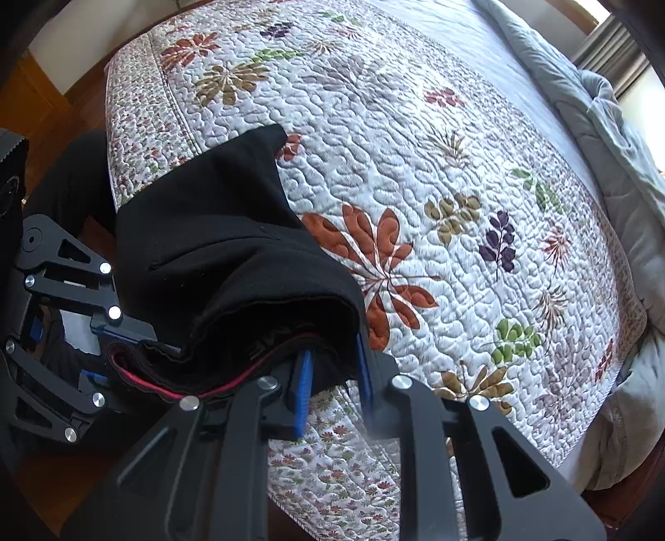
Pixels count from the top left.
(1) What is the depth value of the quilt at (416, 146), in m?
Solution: 0.307 m
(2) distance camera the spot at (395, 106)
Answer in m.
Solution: 0.324 m
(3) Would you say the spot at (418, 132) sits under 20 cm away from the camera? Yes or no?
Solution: No
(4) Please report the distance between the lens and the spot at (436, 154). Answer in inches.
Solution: 12.1 in
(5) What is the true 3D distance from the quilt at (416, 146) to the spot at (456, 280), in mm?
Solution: 188 mm
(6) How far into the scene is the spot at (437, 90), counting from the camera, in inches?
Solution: 14.0 in
